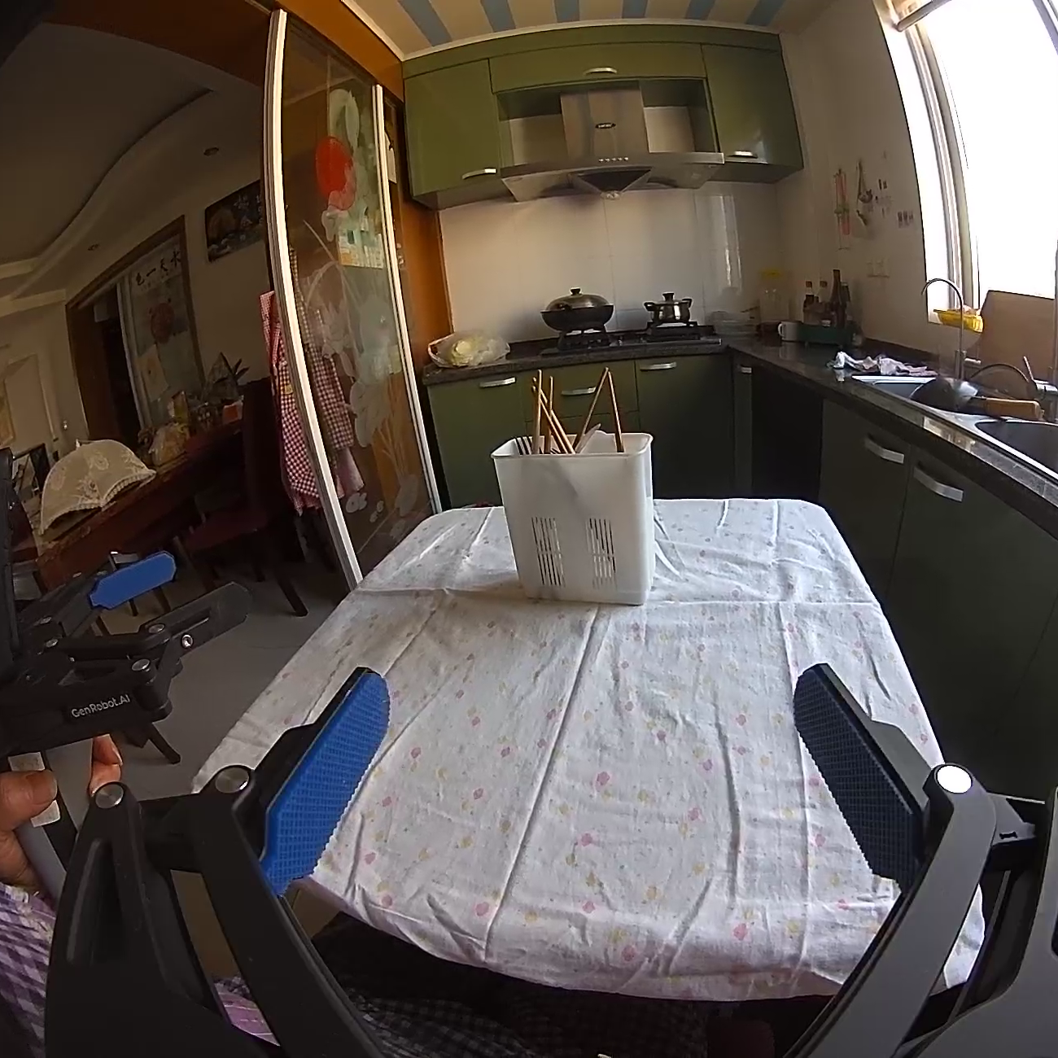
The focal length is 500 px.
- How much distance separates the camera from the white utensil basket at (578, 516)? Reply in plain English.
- 46.3 centimeters from the camera.
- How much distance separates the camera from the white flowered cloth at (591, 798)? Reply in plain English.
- 30.0 centimeters from the camera.
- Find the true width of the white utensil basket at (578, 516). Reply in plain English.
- Best guess: 14.1 centimeters.
